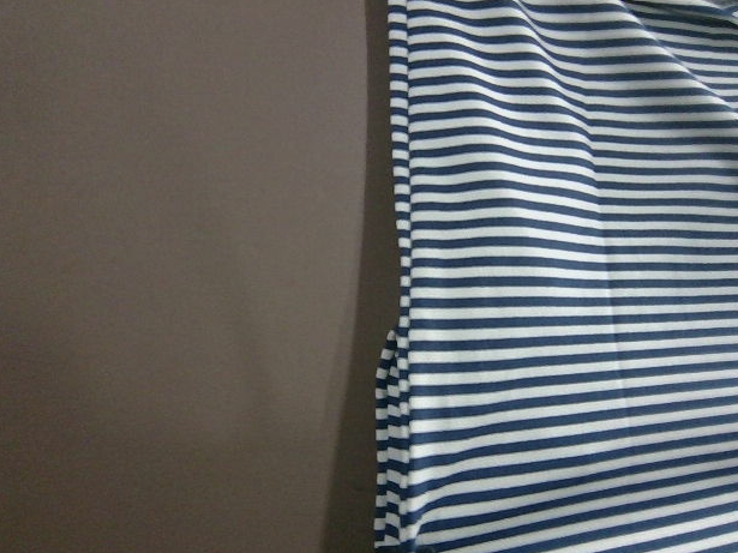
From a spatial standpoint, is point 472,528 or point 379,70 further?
point 379,70

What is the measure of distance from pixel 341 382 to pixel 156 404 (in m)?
0.056

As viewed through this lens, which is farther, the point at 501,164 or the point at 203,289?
the point at 501,164

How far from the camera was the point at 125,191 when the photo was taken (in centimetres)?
17.3

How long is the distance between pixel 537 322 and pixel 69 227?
0.157 meters

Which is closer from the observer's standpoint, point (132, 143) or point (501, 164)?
point (132, 143)

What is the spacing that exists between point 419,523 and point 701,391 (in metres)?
0.126

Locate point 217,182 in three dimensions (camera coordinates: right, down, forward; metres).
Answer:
(-0.049, -0.030, 0.181)

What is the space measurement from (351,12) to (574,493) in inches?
7.45

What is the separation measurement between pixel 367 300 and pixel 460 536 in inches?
3.17

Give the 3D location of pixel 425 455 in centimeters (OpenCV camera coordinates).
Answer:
(1.7, 5.5, 17.1)

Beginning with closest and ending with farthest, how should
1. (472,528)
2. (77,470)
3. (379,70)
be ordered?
(77,470)
(472,528)
(379,70)

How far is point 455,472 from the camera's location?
177mm

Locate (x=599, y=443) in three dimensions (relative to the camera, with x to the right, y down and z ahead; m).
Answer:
(0.082, 0.059, 0.199)

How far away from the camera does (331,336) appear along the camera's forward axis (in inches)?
7.20

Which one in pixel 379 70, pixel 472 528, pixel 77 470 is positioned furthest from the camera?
pixel 379 70

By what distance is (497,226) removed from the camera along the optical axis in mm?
200

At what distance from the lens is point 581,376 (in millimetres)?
202

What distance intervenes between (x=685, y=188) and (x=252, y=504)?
0.212 meters

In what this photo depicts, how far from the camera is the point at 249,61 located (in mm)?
191

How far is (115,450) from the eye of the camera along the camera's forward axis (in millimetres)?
160

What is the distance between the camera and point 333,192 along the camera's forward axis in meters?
0.191

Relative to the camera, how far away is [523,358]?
19.6 centimetres
